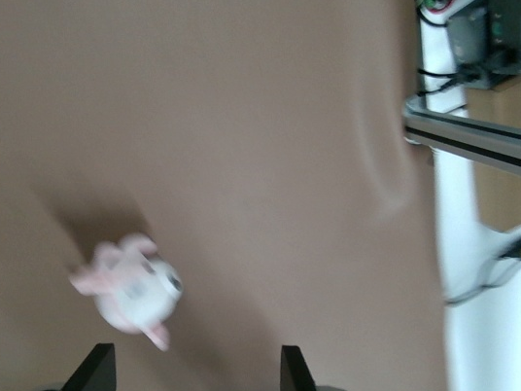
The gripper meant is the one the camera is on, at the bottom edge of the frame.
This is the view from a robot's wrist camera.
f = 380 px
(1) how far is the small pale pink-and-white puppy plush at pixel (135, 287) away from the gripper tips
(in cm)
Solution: 37.2
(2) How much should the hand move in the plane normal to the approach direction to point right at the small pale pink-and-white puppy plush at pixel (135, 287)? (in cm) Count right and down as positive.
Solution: (-10.9, 4.3)
